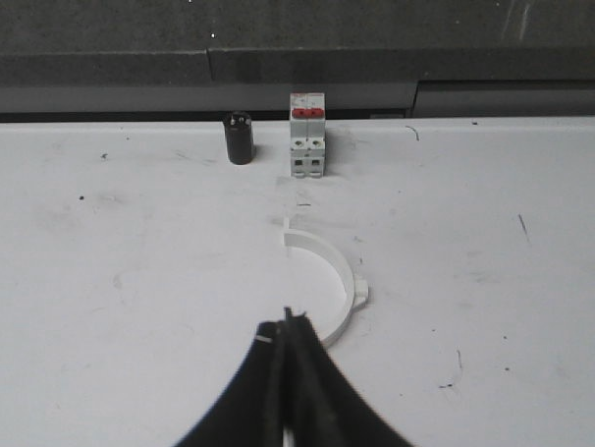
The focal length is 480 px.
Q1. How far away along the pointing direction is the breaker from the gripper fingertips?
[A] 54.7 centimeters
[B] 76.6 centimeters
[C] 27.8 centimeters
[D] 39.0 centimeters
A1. [D] 39.0 centimeters

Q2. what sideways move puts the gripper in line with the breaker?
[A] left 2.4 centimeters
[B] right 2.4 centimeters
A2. [B] right 2.4 centimeters

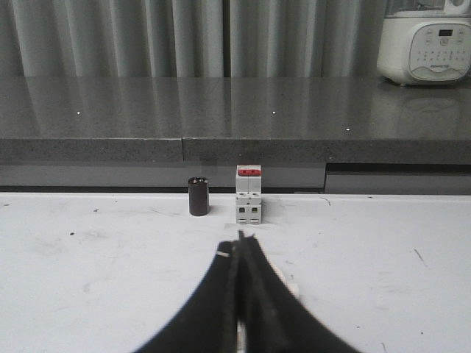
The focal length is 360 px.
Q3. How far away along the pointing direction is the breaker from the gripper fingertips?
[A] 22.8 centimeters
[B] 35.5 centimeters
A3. [B] 35.5 centimeters

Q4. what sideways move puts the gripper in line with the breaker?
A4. right 1.7 centimeters

